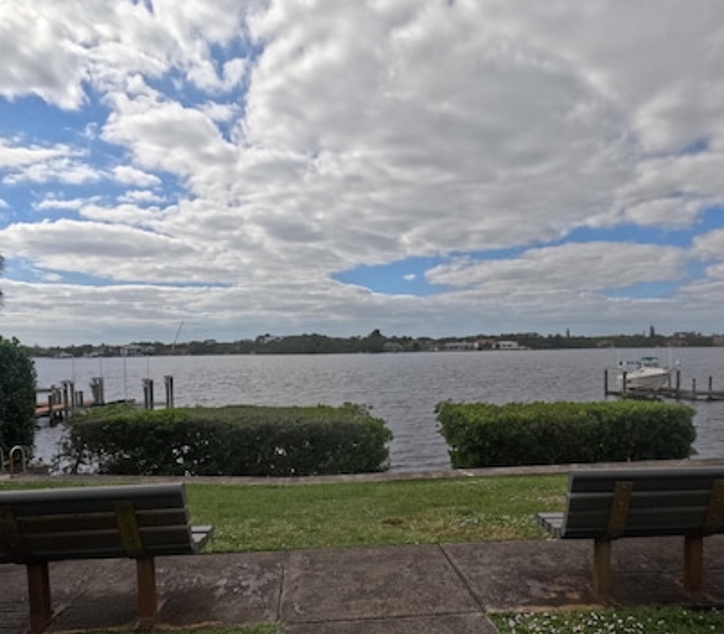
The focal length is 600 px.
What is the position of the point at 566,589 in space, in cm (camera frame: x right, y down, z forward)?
(137, 184, 377)

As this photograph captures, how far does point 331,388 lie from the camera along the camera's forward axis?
1846 inches

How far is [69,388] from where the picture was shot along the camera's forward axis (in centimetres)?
3357

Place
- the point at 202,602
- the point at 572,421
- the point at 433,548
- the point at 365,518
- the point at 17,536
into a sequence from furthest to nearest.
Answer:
the point at 572,421, the point at 365,518, the point at 433,548, the point at 202,602, the point at 17,536

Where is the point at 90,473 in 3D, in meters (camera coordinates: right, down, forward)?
(-4.82, 2.85, 10.87)

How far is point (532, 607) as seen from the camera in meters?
3.51

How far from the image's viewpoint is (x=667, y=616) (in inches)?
131

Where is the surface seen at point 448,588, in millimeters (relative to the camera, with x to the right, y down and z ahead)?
(583, 1837, 3848)

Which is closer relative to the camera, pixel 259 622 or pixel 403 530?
pixel 259 622

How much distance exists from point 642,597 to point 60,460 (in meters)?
10.6

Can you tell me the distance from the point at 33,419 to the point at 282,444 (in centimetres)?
660

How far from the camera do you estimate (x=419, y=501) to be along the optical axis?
673 centimetres

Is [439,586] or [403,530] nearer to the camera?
[439,586]

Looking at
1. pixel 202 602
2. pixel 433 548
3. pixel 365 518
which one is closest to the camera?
pixel 202 602

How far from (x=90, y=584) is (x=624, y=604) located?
12.1 feet

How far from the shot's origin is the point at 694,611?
11.3 ft

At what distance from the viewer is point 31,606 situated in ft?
11.8

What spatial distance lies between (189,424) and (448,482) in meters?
4.74

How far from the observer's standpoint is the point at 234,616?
11.8 ft

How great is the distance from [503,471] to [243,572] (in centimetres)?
550

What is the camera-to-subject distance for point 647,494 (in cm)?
336

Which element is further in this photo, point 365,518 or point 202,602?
point 365,518

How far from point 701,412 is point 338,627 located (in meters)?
35.8
